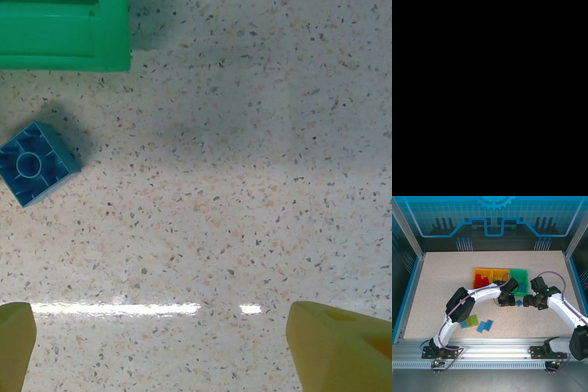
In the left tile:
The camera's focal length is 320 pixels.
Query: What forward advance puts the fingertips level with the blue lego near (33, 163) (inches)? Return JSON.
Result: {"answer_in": 3.6}
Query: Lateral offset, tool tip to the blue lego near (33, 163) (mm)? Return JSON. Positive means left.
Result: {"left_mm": 66}
